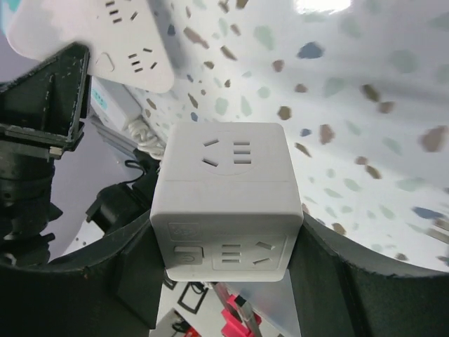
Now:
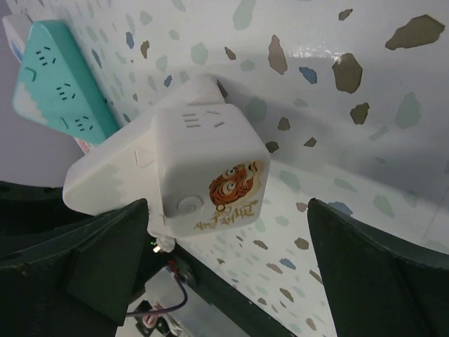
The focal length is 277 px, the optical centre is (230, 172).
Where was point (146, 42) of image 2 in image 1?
out of view
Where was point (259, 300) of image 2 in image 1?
hidden
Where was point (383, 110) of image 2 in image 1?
out of view
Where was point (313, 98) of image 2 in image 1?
out of view
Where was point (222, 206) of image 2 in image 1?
moved
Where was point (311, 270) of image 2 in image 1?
[297, 143]
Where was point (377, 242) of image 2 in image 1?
on the gripper
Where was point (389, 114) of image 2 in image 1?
out of view
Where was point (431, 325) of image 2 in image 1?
on the gripper
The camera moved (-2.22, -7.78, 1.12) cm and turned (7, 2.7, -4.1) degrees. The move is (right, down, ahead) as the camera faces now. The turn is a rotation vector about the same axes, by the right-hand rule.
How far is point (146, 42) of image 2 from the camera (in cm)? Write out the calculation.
Same point in image 1: out of view, so can't triangulate
Depth: about 22.8 cm
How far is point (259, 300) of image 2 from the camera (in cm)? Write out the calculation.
Same point in image 1: hidden, so can't triangulate
Depth: about 35.8 cm
